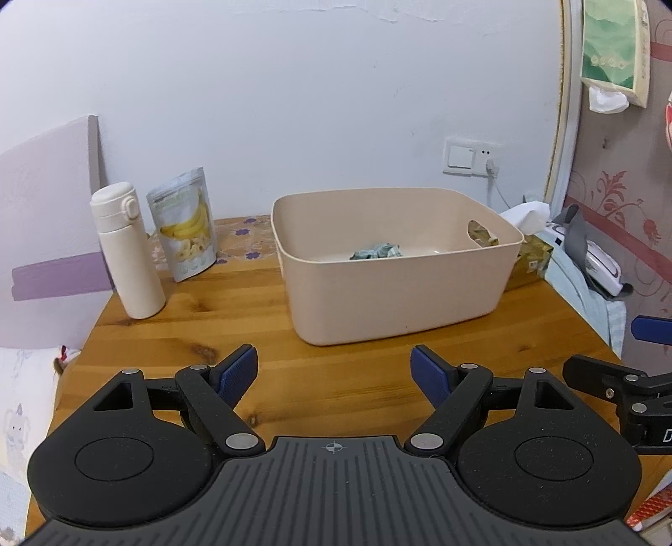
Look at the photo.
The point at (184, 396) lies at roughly 8 centimeters from the camera.
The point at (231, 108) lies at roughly 54 centimeters from the camera.
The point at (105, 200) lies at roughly 28 centimeters from the camera.
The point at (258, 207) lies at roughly 67 centimeters from the camera.
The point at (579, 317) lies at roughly 38 centimeters from the camera.
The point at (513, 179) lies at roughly 74 centimeters from the camera.
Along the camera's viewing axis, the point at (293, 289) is 30 centimeters out.
